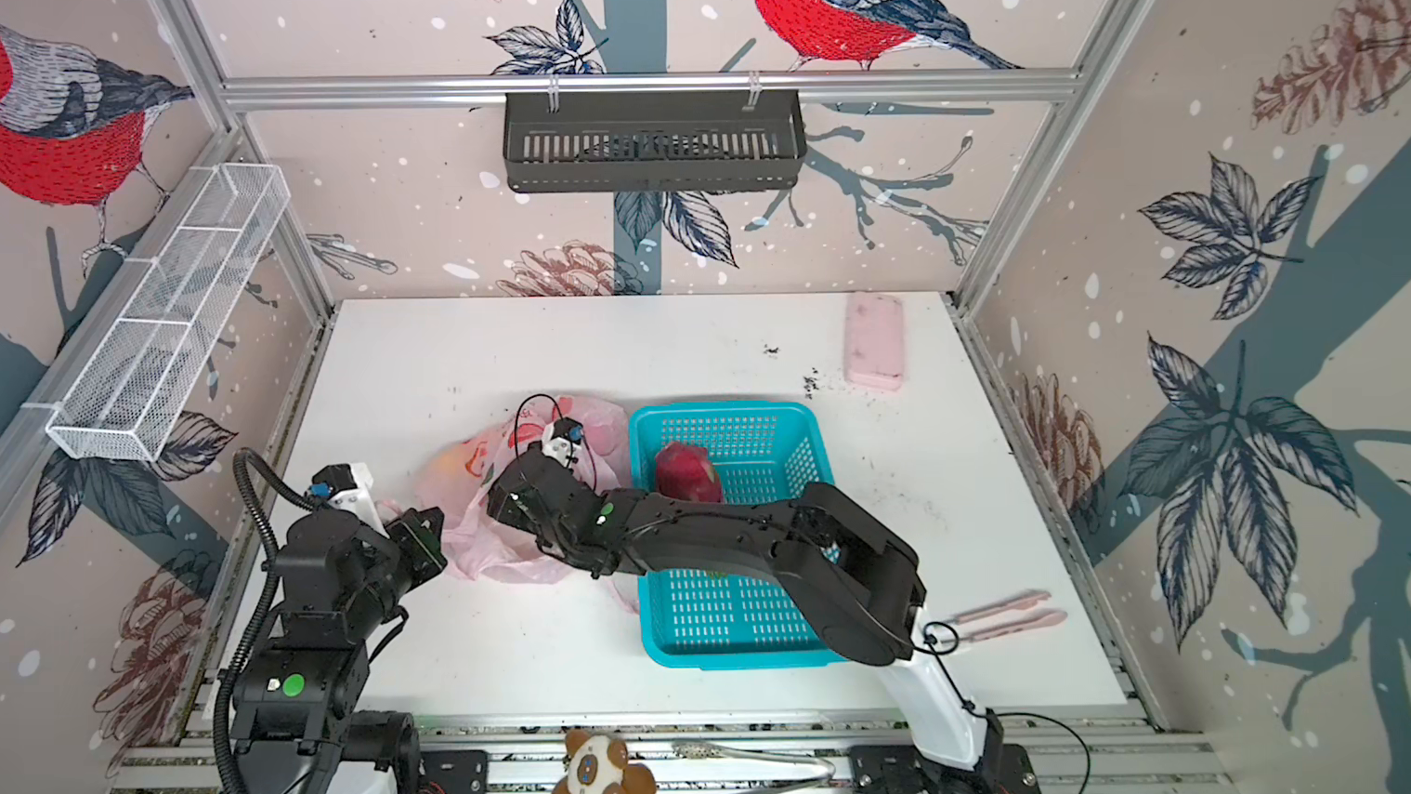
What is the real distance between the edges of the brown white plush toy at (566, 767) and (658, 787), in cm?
10.5
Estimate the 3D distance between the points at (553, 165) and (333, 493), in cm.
53.7
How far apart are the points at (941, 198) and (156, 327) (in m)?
1.157
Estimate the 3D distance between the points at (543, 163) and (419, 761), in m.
0.747
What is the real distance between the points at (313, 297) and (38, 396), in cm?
60.9
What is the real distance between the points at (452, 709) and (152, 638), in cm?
38.1
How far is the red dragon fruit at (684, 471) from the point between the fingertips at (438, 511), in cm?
33.4
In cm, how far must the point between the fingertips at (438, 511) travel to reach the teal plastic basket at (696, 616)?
36.1
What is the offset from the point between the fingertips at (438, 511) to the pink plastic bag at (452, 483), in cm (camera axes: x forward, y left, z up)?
17.3, 2.4, 0.1
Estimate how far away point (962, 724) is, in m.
0.611
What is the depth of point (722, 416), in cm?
96.5
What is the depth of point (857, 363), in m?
1.136
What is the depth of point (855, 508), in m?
0.562
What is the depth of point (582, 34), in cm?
94.4
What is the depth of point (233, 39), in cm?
92.7
